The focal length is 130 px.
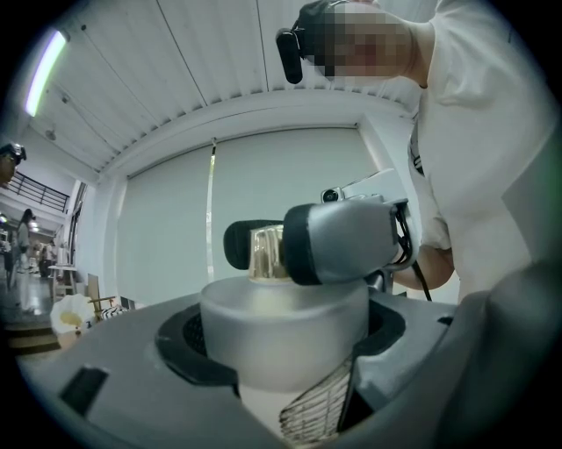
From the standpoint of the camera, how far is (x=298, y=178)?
3.914 ft

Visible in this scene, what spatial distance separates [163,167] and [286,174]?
5.355ft

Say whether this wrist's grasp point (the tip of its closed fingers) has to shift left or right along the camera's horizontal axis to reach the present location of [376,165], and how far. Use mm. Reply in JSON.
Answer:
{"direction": "right", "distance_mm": 1025}

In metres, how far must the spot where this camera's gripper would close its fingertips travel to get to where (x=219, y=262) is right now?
1.125

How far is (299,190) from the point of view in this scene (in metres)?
1.164

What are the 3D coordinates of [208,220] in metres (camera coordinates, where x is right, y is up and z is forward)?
(-0.682, 0.018, 1.140)

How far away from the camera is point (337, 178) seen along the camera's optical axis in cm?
117.9

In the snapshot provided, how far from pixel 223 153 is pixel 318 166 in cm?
102.7

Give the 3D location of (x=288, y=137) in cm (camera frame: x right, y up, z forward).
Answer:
(7.2, 94.6, 131.5)

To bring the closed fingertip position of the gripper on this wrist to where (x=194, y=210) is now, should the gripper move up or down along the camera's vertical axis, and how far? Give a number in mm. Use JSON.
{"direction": "up", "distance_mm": 168}

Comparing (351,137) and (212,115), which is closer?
(212,115)

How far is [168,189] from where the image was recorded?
48.91 inches

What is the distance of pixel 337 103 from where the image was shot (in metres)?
1.120

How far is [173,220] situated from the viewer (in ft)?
3.791

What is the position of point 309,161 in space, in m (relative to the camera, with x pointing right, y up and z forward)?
(0.274, 0.604, 1.230)

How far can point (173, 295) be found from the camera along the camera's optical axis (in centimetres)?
98.0

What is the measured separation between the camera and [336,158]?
1.232 metres

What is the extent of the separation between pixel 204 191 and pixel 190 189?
193 millimetres

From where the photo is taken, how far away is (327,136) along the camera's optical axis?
1306 millimetres

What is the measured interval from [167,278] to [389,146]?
8.590 ft

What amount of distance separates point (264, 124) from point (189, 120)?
0.879 metres

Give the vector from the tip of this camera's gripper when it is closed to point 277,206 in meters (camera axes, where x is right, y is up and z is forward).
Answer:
(-0.043, 0.193, 1.031)

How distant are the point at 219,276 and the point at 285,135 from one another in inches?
62.08
